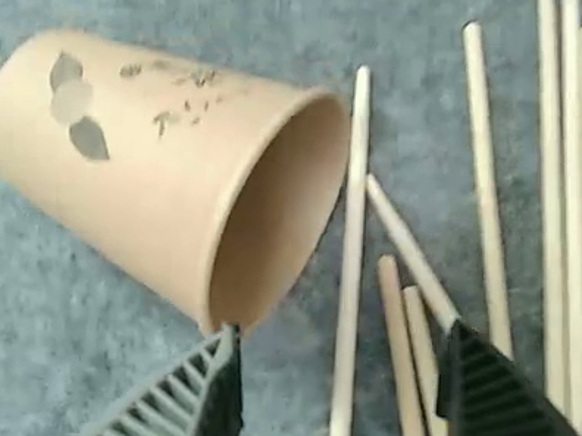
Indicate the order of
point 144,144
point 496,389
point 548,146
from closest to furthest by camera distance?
1. point 496,389
2. point 144,144
3. point 548,146

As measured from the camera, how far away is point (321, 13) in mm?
226

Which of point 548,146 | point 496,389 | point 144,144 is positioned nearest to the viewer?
point 496,389

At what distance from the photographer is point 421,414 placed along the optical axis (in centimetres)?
18.6

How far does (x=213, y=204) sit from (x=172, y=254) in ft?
0.053

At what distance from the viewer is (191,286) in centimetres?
14.1

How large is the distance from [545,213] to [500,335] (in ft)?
0.130

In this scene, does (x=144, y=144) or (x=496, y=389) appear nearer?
(x=496, y=389)

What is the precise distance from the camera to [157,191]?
142 millimetres

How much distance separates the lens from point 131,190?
14.6 cm

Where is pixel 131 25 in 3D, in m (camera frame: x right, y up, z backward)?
(-0.054, 0.065, -0.230)

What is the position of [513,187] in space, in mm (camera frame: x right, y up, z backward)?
(69, 10, -207)

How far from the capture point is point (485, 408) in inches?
3.99

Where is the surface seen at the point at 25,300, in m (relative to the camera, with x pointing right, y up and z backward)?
(-0.081, -0.025, -0.205)

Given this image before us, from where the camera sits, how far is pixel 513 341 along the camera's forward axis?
0.196 m

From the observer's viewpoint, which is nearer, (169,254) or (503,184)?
(169,254)

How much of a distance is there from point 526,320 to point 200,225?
11.2 cm

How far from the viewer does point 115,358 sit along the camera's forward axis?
199 millimetres

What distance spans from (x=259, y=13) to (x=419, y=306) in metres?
0.112

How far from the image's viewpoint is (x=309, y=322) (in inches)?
7.72

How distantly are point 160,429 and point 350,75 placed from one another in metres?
0.151

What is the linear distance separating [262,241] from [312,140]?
1.32 inches

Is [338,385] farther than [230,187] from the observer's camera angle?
Yes
